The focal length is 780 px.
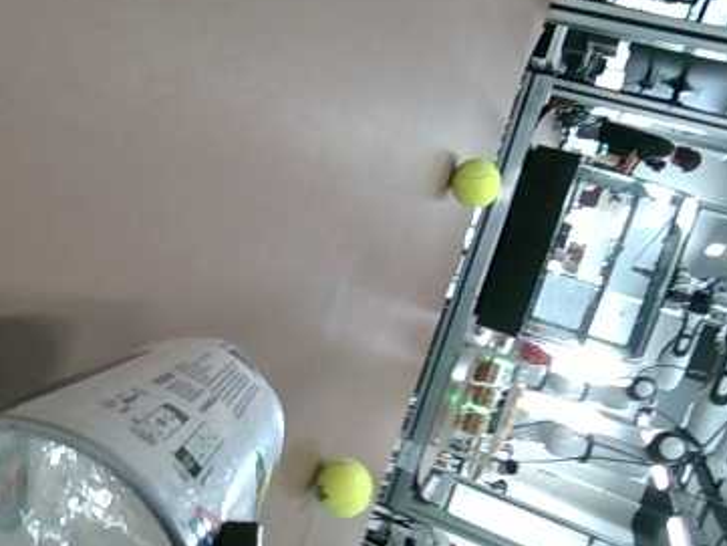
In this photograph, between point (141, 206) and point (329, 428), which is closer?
point (141, 206)

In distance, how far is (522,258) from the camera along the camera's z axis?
85.17 inches

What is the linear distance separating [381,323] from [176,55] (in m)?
0.658

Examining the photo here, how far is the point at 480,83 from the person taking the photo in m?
1.086

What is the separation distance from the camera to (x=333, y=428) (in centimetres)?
90.5

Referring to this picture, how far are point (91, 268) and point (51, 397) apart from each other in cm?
17.0

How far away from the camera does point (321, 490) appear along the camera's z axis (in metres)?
0.907

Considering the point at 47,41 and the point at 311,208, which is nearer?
the point at 47,41

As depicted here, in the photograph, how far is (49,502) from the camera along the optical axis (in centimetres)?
21.2

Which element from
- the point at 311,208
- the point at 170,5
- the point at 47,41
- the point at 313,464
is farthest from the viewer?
the point at 313,464

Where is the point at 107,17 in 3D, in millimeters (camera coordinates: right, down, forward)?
(-94, -94, 281)

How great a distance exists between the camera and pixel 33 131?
0.261 metres

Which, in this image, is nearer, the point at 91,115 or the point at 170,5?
the point at 91,115

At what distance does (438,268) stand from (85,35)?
3.400 ft

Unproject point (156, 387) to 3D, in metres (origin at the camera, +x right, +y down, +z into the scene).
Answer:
(-0.051, 0.028, 0.185)

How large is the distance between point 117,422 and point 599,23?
146.8 cm

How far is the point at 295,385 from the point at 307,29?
334 mm

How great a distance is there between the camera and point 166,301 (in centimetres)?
39.9

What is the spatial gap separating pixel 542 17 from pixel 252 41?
1.183 metres

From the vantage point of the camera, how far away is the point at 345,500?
0.897 meters

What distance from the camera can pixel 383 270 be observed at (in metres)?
0.883

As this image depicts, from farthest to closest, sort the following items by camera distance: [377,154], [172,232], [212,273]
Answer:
[377,154] > [212,273] > [172,232]

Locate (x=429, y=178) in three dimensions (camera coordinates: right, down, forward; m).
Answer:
(0.077, -0.114, 0.965)
